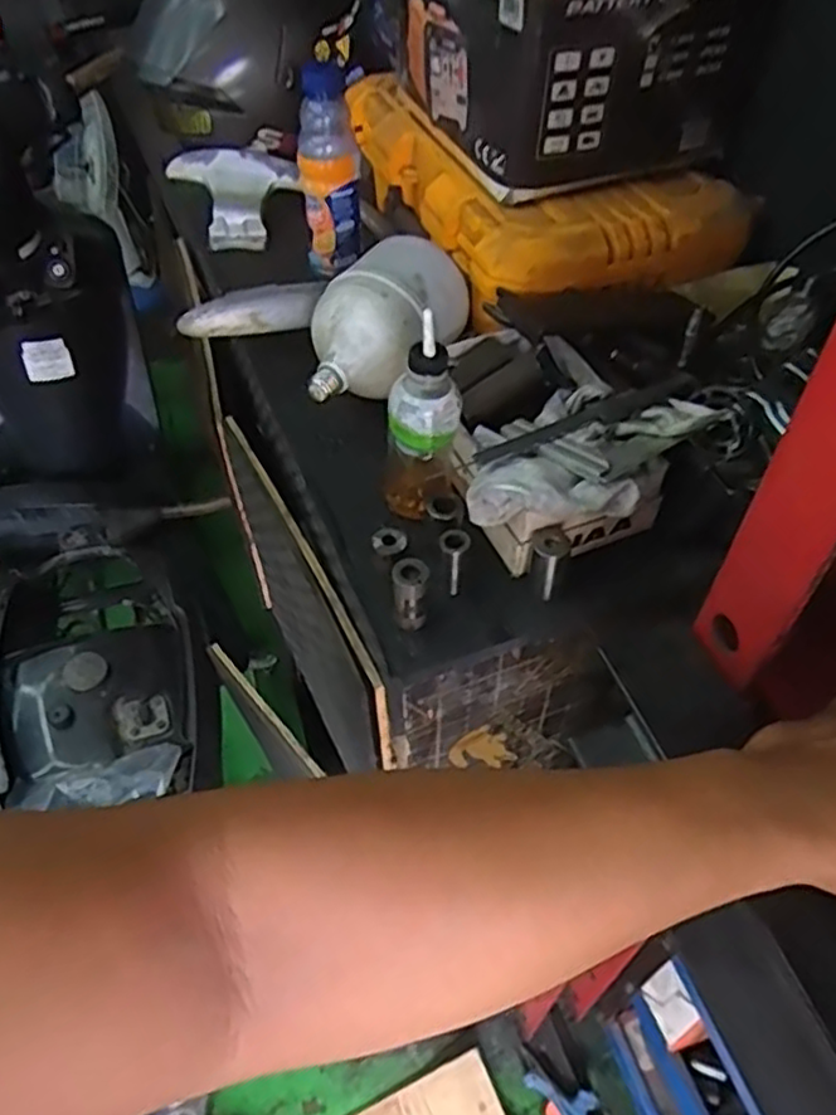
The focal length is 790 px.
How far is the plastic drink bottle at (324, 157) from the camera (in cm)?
84.6
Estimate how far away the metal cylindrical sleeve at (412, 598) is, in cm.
59.8
